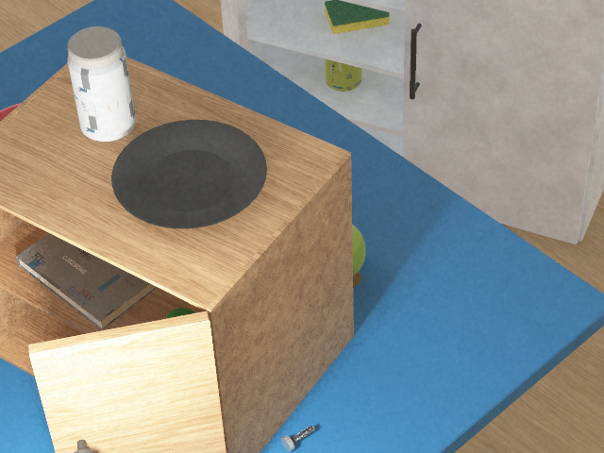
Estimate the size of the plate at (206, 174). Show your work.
Physical size ≈ 16.6 cm
Endpoints: (111, 174), (265, 174)
Size in pixels = 265 - 111 = 154 px
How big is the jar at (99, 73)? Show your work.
Physical size ≈ 12.8 cm
Endpoints: (91, 28), (112, 140)
Size in pixels = √((112 - 91)² + (140 - 28)²) = 114 px
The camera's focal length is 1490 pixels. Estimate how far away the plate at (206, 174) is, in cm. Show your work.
Distance = focal length · physical size / size in pixels = 1490 · 16.6 / 154 = 160.6 cm
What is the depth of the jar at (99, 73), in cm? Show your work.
Distance = focal length · physical size / size in pixels = 1490 · 12.8 / 114 = 167.3 cm
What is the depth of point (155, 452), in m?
1.619
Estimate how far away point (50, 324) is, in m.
1.889
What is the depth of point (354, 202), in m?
2.027
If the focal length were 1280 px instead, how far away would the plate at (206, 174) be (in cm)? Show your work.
Distance = focal length · physical size / size in pixels = 1280 · 16.6 / 154 = 138.0 cm
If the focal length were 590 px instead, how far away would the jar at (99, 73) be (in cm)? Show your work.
Distance = focal length · physical size / size in pixels = 590 · 12.8 / 114 = 66.2 cm
